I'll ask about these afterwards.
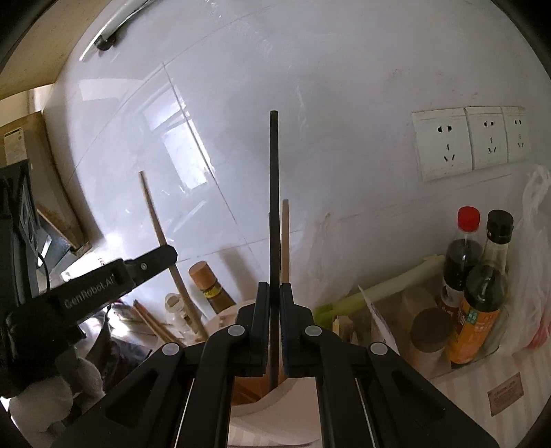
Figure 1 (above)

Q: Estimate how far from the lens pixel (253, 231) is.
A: 32 centimetres
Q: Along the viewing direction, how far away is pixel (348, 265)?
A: 31 centimetres
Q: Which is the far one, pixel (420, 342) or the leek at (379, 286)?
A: the leek at (379, 286)
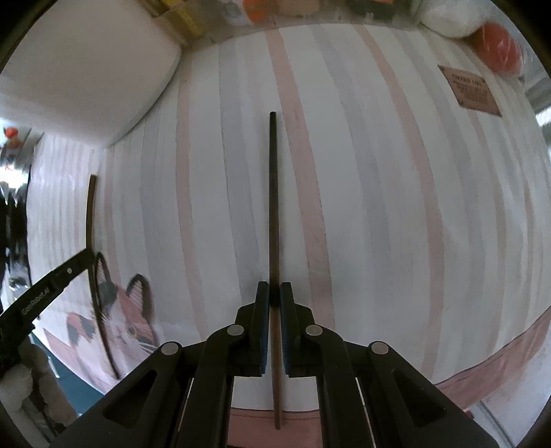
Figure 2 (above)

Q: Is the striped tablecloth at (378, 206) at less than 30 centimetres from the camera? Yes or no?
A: yes
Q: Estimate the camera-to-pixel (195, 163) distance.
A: 14 centimetres
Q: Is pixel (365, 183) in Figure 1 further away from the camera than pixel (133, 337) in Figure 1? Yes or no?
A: no
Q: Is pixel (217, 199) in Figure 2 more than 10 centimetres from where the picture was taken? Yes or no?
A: yes
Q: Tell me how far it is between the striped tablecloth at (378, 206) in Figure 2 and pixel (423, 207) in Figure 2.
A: 3 centimetres
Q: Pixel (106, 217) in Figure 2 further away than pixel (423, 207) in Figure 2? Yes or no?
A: yes
